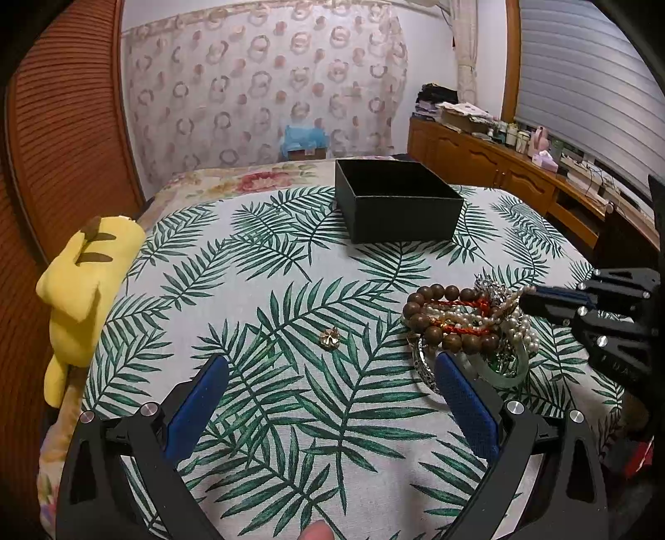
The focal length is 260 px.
Query: The spot at pixel (420, 135) is how far from the camera?
(1) 387cm (2) 187cm (3) 90cm
Result: (2)
Query: Figure out whether the spot at pixel (191, 474) or the spot at pixel (241, 352) is nearer the camera.
(1) the spot at pixel (191, 474) (2) the spot at pixel (241, 352)
Result: (1)
Query: Camera-to-spot at pixel (433, 464) range?
(1) 28cm (2) 18cm (3) 12cm
Result: (3)
Query: Checking: how far is the spot at pixel (518, 272) from my camera right now?
(1) 52cm (2) 12cm (3) 24cm
Result: (3)
Query: Depth to the spot at pixel (506, 323), please.
(1) 16cm (2) 10cm (3) 28cm
Result: (1)
Query: What's the camera's distance to the spot at pixel (189, 233)?
(1) 12cm (2) 30cm (3) 19cm
Result: (2)
Query: Let me check the distance from the spot at pixel (189, 233) to the spot at pixel (433, 464).
(1) 56cm (2) 35cm (3) 22cm
Result: (2)
